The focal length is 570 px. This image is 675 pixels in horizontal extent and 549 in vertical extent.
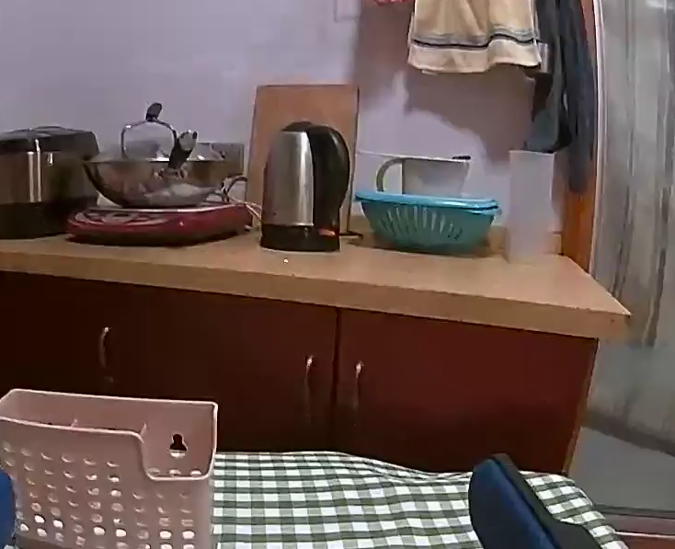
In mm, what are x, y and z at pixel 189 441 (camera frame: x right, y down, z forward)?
(-123, 143, 454)

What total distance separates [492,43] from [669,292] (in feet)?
2.861

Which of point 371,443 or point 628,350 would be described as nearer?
point 371,443

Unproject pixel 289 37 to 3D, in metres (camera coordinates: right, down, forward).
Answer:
(-0.103, -0.595, 1.326)

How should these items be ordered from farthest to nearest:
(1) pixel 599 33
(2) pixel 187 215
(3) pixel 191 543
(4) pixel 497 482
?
1. (1) pixel 599 33
2. (2) pixel 187 215
3. (3) pixel 191 543
4. (4) pixel 497 482

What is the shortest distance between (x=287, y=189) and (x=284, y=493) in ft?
1.940

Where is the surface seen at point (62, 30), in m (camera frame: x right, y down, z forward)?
(-0.805, -0.767, 1.465)

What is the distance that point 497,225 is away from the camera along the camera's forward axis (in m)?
1.239

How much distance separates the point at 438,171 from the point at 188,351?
0.596 meters

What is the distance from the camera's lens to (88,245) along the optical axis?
38.76 inches

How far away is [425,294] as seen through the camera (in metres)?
0.761

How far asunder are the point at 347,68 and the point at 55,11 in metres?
0.950

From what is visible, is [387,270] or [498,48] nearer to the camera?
[387,270]

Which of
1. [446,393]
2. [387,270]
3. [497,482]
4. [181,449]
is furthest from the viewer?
[387,270]

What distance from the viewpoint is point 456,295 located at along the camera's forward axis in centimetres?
74.9

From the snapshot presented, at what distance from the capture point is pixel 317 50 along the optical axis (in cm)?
131.7

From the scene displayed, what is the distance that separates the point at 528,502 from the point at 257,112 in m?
1.344

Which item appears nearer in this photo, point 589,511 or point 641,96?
point 589,511

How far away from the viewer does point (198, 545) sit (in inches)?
16.64

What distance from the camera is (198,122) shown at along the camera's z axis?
4.636 feet

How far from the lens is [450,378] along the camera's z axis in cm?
78.6

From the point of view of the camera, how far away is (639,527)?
1478 mm

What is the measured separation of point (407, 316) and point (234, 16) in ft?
3.230
